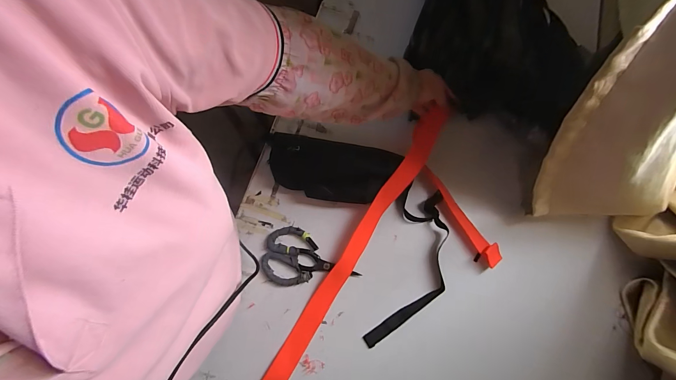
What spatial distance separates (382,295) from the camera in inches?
22.78

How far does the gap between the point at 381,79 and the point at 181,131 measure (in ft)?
0.93

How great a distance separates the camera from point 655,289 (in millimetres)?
547

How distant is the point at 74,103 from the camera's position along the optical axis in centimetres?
16.1

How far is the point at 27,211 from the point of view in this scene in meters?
0.16

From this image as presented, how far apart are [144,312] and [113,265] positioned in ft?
0.17

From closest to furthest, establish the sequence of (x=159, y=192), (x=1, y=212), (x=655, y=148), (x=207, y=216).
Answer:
(x=1, y=212) → (x=159, y=192) → (x=207, y=216) → (x=655, y=148)

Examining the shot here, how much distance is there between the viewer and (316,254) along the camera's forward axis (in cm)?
59.2

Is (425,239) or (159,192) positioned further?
(425,239)

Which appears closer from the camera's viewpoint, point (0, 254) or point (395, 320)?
point (0, 254)

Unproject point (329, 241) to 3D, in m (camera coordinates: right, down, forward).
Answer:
(-0.017, 0.099, 0.601)

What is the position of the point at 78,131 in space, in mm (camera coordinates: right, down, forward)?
(-141, -32, 169)

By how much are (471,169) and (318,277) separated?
389 mm

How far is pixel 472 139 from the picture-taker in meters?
0.65

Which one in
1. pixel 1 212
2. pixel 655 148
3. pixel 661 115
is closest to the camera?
pixel 1 212

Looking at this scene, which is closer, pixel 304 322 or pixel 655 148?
pixel 655 148

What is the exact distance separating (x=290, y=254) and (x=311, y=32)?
1.294 ft

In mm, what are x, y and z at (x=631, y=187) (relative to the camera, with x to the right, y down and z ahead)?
(462, -5, 489)

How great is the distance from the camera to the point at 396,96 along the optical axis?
46.1 centimetres

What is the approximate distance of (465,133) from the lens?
65.2 cm

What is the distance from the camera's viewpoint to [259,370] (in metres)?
0.55

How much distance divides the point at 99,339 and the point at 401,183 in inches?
19.31

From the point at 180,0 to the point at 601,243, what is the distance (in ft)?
2.54
